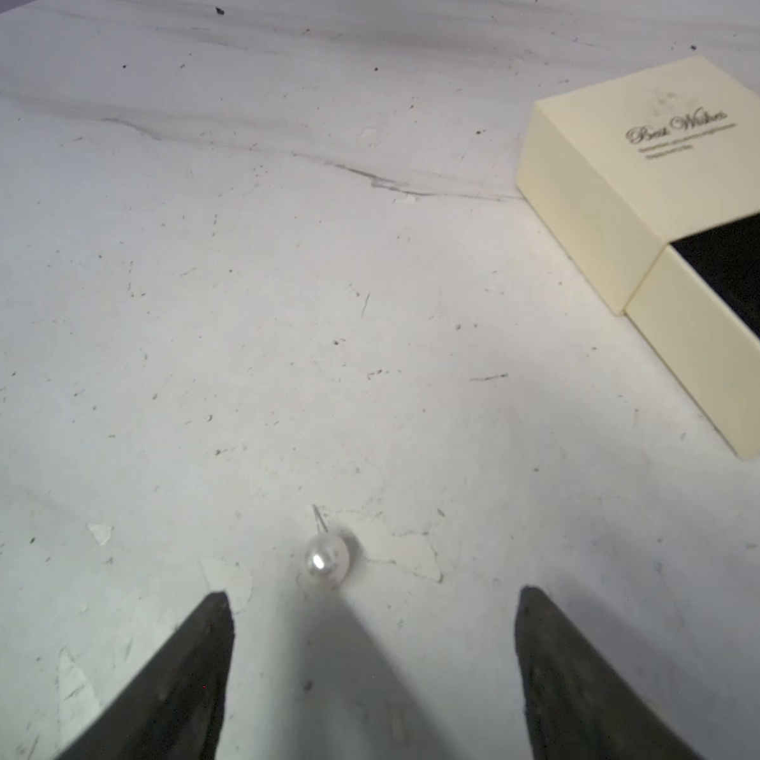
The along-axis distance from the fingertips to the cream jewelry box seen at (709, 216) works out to 3 inches.
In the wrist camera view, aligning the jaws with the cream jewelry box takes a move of 4 inches right and 3 inches up.
